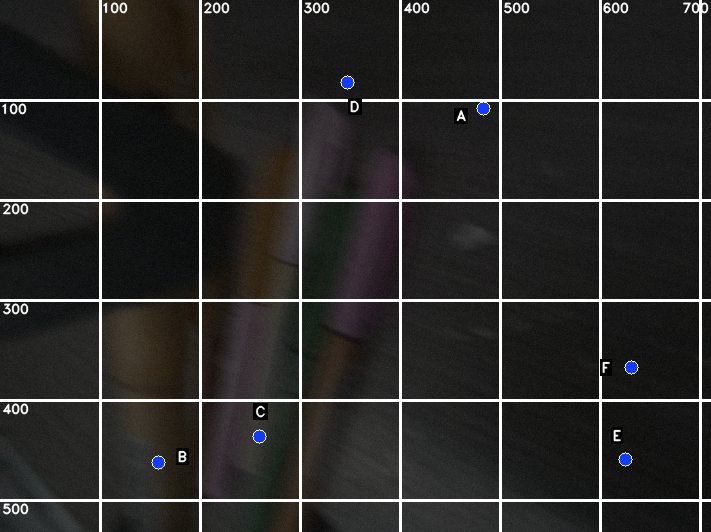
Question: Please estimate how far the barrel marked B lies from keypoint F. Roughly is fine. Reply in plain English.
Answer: About 5 inches.

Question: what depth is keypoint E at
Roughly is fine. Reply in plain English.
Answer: The camera is 6 inches from keypoint E.

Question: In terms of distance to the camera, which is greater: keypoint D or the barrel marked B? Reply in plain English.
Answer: Probably keypoint D.

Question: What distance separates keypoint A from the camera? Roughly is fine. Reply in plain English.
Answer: Estimated at 7 inches.

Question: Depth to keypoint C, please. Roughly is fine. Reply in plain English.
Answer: About 7 inches from the camera.

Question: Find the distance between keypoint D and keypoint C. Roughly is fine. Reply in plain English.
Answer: I'd say 5 inches.

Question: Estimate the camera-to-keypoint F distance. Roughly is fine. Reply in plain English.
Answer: Looks like 6 inches.

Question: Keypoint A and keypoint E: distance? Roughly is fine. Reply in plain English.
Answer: About 4 inches.

